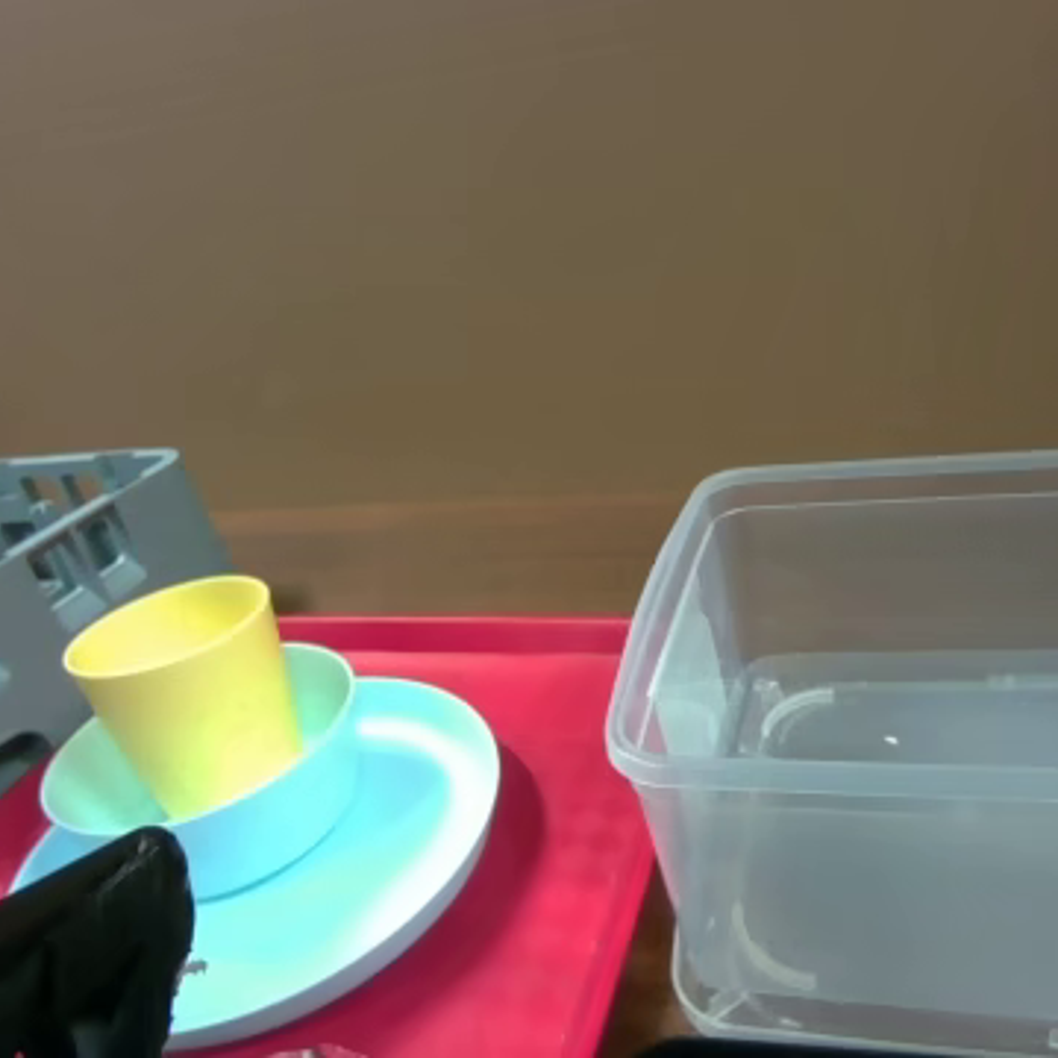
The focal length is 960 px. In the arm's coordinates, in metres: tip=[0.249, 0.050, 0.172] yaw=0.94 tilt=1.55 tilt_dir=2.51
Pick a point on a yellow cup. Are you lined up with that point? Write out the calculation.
Yellow cup: at (174, 662)
Spot straight below the gripper: below the picture
Error right in the picture ≈ -0.181 m
Error up in the picture ≈ 0.207 m
Picture right, in the arm's axes = (cos(yaw), sin(yaw)) = (cos(0.94), sin(0.94)) = (0.590, 0.808)
Picture up, in the arm's axes = (-sin(yaw), cos(yaw)) = (-0.808, 0.590)
Move = error right × picture right + error up × picture up = -0.181 × (0.590, 0.808) + 0.207 × (-0.808, 0.590) = (-0.274, -0.024) m
New position = tip + move = (0.249, 0.050) + (-0.274, -0.024) = (-0.025, 0.026) m
Distance to move = √((-0.274)² + (-0.024)²) = 0.275 m
Lined up (within 0.02 m)? 0.275 ≥ 0.02, so no
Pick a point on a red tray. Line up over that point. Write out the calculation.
Red tray: at (501, 983)
Spot straight below the gripper: below the picture
Error right in the picture ≈ -0.074 m
Error up in the picture ≈ 0.138 m
Picture right, in the arm's axes = (cos(yaw), sin(yaw)) = (cos(0.94), sin(0.94)) = (0.590, 0.808)
Picture up, in the arm's axes = (-sin(yaw), cos(yaw)) = (-0.808, 0.590)
Move = error right × picture right + error up × picture up = -0.074 × (0.590, 0.808) + 0.138 × (-0.808, 0.590) = (-0.155, 0.022) m
New position = tip + move = (0.249, 0.050) + (-0.155, 0.022) = (0.094, 0.072) m
Distance to move = √((-0.155)² + 0.022²) = 0.157 m
Lined up before moving (within 0.02 m)? 0.157 ≥ 0.02, so no
